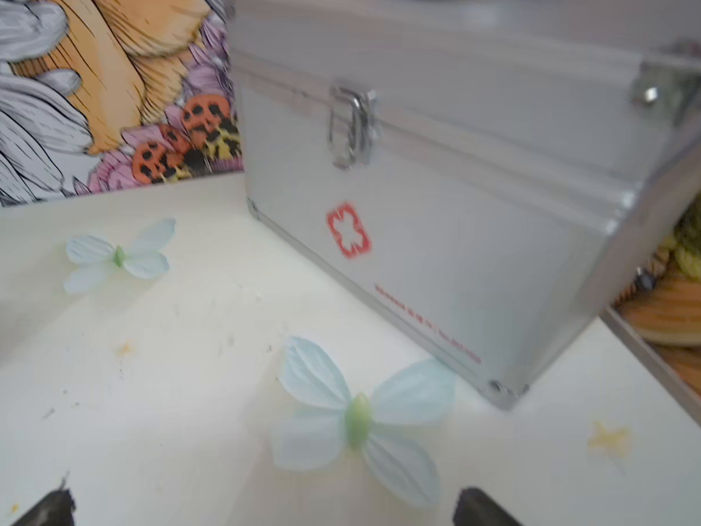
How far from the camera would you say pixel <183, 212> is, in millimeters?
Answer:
356 mm
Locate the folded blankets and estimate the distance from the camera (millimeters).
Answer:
I don't see any folded blankets in this image.
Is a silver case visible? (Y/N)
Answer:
Y
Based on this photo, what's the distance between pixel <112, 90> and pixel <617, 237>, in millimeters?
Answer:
424 mm
